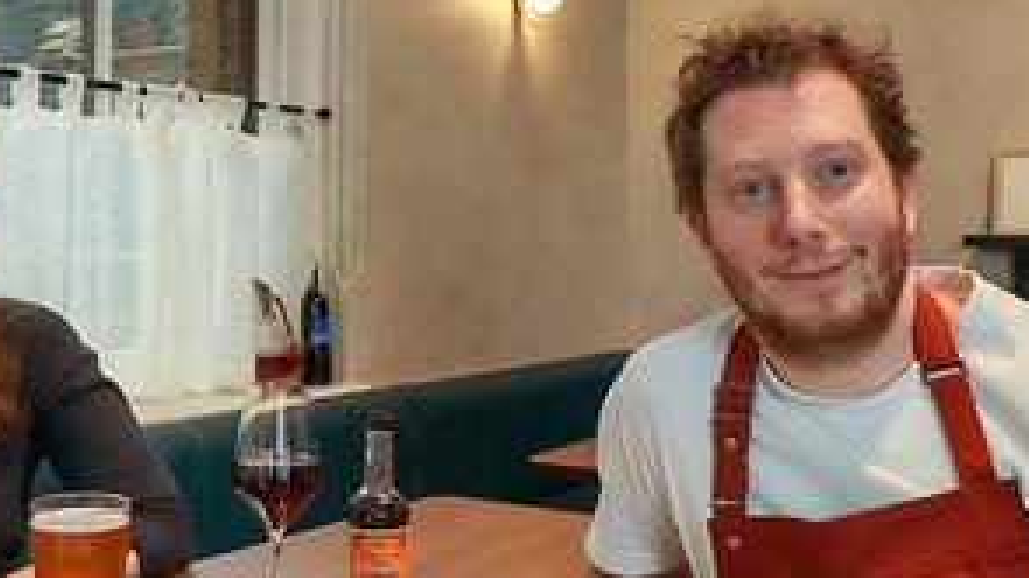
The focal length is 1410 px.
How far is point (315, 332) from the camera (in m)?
3.81
